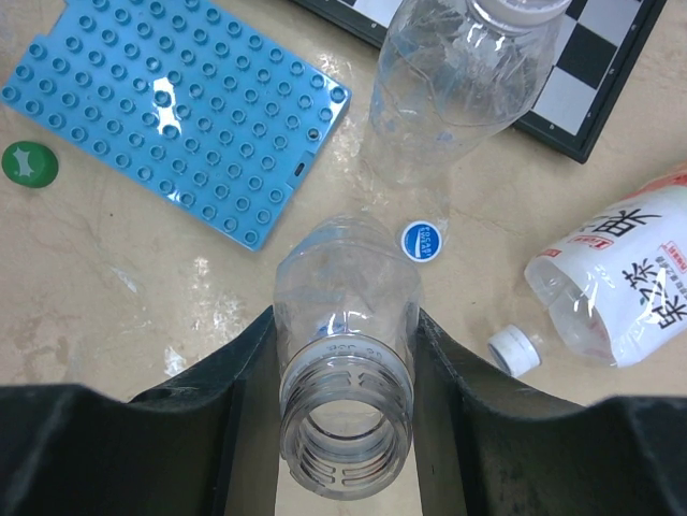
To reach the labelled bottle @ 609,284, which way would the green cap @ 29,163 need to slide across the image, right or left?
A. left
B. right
B
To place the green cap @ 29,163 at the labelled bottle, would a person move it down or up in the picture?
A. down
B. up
A
